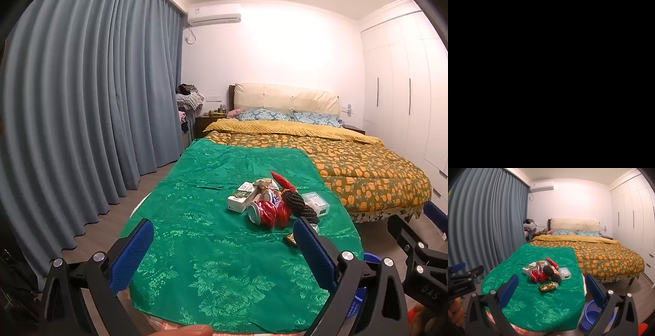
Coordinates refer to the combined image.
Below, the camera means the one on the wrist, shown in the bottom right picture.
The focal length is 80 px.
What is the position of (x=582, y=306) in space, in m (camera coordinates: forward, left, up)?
(0.270, -0.136, -0.230)

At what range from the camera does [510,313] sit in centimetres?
21.9

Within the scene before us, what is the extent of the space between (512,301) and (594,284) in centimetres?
34.9

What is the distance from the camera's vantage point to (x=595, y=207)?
2.10m

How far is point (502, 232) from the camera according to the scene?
1.51 metres

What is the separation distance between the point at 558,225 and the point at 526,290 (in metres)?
2.35

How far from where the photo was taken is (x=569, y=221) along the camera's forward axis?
2.32 metres

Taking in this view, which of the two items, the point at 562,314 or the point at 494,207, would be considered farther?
the point at 494,207

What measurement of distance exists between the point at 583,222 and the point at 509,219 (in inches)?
83.83

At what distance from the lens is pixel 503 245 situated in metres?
1.59

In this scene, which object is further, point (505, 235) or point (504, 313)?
point (505, 235)

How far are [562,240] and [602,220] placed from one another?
2.01 m

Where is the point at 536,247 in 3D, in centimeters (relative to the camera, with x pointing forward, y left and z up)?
(102.6, 18.8, 8.3)

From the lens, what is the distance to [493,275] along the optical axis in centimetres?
44.5

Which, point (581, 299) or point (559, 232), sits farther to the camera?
point (559, 232)

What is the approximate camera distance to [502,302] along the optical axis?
0.06 metres

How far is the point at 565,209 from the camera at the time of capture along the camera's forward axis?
2.35 meters

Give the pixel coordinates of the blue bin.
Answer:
(591, 317)
